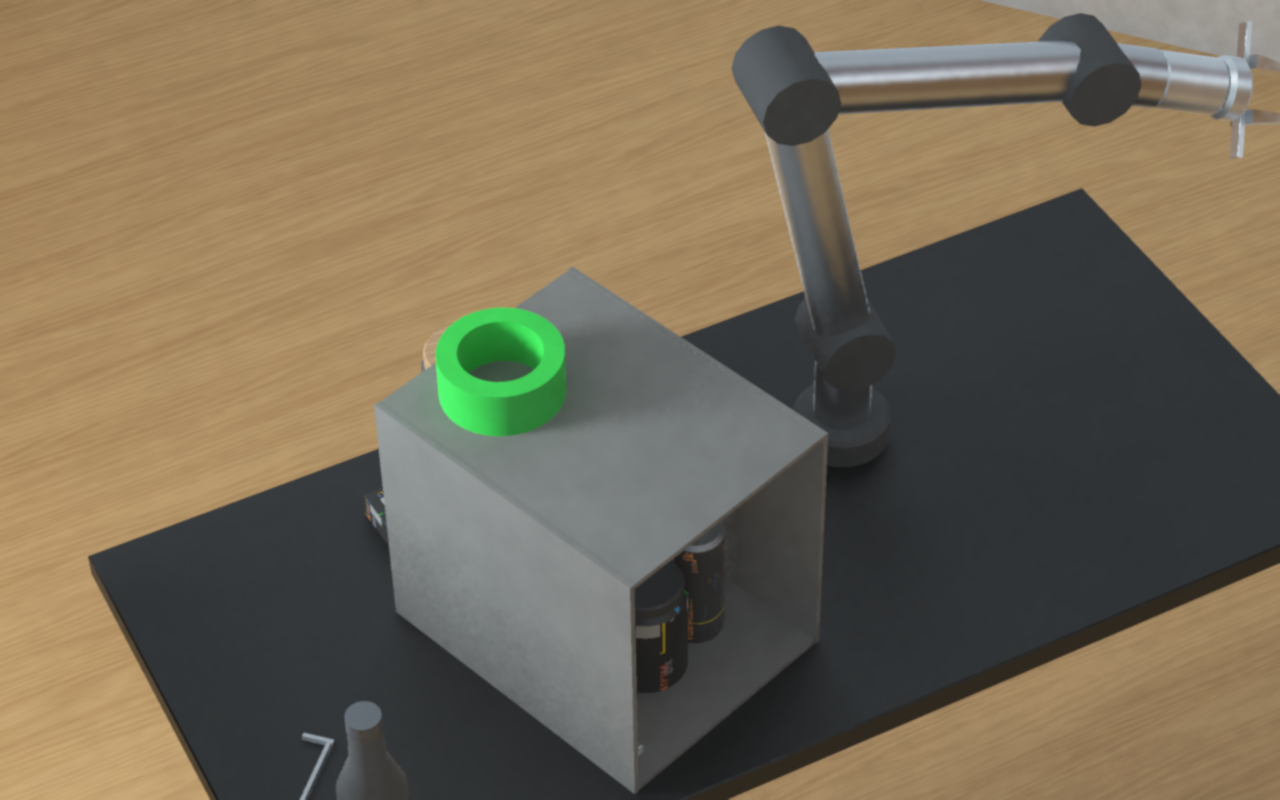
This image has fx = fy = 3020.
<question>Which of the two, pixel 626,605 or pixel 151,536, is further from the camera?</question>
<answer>pixel 151,536</answer>
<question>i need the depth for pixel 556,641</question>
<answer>about 2.64 m</answer>
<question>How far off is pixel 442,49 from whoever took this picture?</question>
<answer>about 4.92 m</answer>
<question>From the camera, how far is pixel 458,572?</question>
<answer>about 2.71 m</answer>
